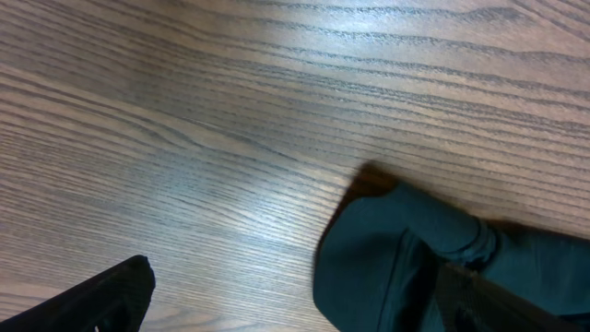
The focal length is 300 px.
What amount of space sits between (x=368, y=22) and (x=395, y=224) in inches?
5.30

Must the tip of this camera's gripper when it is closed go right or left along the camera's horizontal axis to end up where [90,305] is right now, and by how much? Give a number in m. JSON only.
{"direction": "left", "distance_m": 0.046}

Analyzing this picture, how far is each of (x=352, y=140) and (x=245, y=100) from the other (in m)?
0.071

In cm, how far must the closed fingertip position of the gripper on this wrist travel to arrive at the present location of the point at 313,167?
10.8

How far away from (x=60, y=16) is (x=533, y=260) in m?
0.324

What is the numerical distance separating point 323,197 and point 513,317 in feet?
0.484

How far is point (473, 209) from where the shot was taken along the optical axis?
0.224m

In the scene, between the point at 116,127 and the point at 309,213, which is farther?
the point at 309,213

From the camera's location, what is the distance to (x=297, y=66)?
0.169 metres

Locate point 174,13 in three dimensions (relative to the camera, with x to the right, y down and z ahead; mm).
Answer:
(-62, -79, 152)

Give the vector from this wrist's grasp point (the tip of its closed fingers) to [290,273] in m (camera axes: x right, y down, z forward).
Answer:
(-0.003, 0.051, 0.142)

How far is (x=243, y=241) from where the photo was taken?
21.9cm

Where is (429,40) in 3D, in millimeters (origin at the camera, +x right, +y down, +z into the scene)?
(75, -72, 168)

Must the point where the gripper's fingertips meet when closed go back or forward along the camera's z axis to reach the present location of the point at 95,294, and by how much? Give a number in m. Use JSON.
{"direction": "back", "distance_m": 0.027}

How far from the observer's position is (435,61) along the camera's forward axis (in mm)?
174

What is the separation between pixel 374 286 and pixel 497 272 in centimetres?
7.8

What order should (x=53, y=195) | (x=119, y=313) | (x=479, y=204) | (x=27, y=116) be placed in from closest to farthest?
1. (x=119, y=313)
2. (x=27, y=116)
3. (x=53, y=195)
4. (x=479, y=204)

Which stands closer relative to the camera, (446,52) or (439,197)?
(446,52)

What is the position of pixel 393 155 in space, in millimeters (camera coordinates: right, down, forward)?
(64, -8, 199)

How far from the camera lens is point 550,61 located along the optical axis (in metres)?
0.180

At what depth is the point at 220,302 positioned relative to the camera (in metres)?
0.245

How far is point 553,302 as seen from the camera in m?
0.239

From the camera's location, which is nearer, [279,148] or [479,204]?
[279,148]

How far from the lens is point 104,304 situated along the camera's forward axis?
72 millimetres

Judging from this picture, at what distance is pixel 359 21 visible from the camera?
16.1cm

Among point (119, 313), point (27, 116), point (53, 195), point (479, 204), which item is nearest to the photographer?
point (119, 313)

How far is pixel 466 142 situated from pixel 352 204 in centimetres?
8.6
